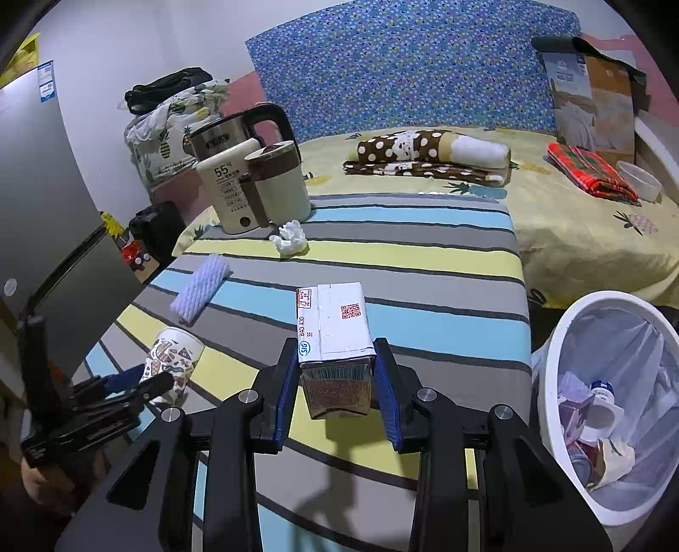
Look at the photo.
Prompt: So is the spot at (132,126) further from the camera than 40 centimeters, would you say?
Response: yes

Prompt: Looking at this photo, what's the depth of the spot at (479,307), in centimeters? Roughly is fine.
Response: 22 centimeters

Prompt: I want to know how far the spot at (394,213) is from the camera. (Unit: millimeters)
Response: 387 millimeters

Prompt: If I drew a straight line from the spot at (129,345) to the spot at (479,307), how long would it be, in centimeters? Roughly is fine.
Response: 46 centimeters

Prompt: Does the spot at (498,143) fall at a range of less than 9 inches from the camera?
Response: no

